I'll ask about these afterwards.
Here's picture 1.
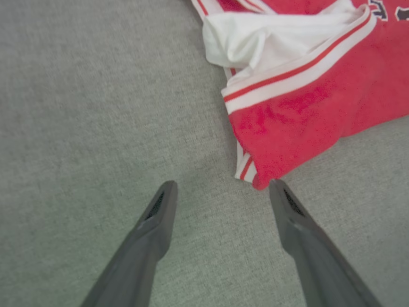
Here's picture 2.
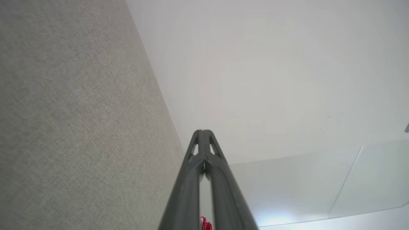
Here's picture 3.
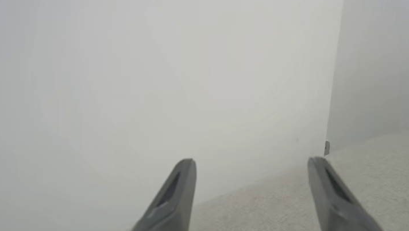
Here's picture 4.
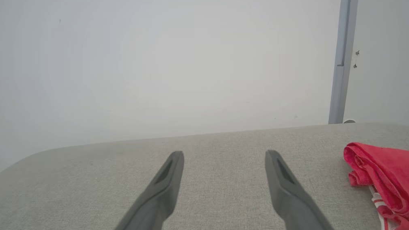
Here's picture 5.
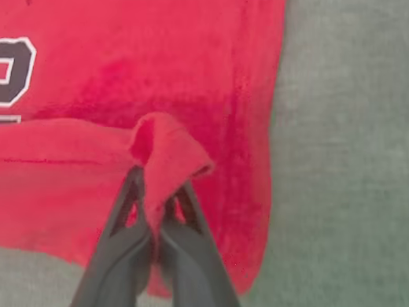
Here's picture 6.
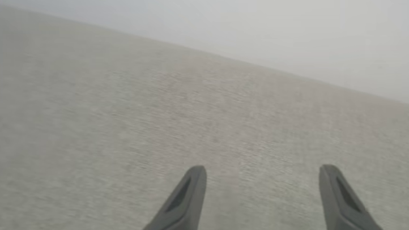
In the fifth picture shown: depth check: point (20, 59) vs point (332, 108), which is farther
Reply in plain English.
In terms of distance to the camera, between point (20, 59) and point (332, 108) the larger belongs to point (20, 59).

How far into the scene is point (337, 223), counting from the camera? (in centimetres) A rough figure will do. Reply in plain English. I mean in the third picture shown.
In camera coordinates, point (337, 223) has a depth of 7 cm.

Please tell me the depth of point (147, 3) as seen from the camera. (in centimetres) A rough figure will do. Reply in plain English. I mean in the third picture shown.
The range from the camera to point (147, 3) is 39 cm.

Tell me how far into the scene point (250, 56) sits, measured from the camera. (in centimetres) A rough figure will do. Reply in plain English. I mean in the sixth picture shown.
The camera sees point (250, 56) at a depth of 53 cm.

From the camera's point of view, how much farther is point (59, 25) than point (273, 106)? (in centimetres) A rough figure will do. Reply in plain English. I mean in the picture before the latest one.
Taking point (273, 106) as the reference, point (59, 25) is farther away by 4 cm.

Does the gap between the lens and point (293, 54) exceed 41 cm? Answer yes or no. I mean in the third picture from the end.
Yes

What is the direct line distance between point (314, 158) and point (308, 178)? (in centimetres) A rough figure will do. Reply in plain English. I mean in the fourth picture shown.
The distance separating point (314, 158) and point (308, 178) is roughly 6 cm.

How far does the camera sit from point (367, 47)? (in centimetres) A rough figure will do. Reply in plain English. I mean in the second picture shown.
The distance between the camera and point (367, 47) comes out to 47 cm.

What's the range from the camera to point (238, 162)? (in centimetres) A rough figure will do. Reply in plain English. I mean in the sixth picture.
From the lens, point (238, 162) is about 23 cm away.

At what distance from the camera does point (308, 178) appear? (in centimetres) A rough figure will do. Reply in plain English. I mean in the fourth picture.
Point (308, 178) is at a depth of 30 cm.

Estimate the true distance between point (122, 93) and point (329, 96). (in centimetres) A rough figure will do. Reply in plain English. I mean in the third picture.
The actual distance between point (122, 93) and point (329, 96) is close to 48 cm.

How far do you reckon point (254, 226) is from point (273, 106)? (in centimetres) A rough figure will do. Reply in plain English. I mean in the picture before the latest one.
The real-world distance between point (254, 226) and point (273, 106) is approximately 5 cm.

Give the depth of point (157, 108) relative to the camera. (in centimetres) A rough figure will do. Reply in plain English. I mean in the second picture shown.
The distance between the lens and point (157, 108) is 40 cm.

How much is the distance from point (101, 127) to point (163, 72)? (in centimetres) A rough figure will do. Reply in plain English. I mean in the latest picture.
distance from point (101, 127) to point (163, 72) is roughly 10 cm

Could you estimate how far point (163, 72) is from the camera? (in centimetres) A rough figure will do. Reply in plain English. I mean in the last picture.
Looking through the camera, point (163, 72) is about 33 cm away.

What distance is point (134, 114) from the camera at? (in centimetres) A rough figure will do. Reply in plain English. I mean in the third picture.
The distance from the camera to point (134, 114) is 44 cm.

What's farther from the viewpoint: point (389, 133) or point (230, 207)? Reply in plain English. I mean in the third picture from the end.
Between point (389, 133) and point (230, 207), the one lying at greater depth is point (389, 133).

